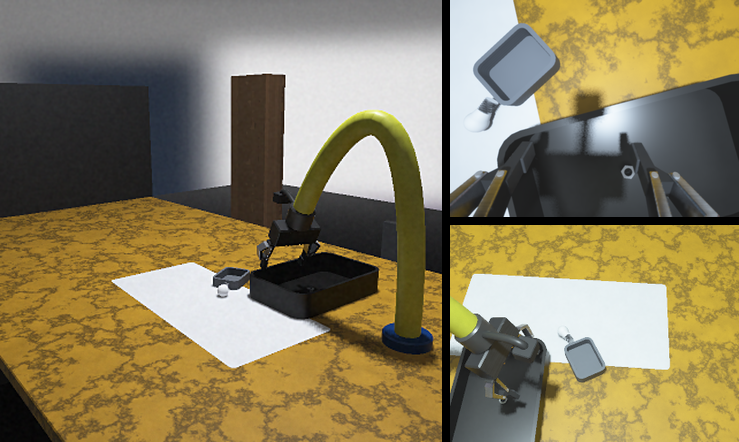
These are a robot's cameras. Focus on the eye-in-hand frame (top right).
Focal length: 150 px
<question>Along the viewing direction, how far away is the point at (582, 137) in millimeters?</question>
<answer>202 millimeters.</answer>
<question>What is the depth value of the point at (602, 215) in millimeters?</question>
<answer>199 millimeters.</answer>
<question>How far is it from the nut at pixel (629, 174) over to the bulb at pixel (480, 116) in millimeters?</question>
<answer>203 millimeters.</answer>
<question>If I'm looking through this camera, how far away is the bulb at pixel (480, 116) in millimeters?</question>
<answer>187 millimeters.</answer>
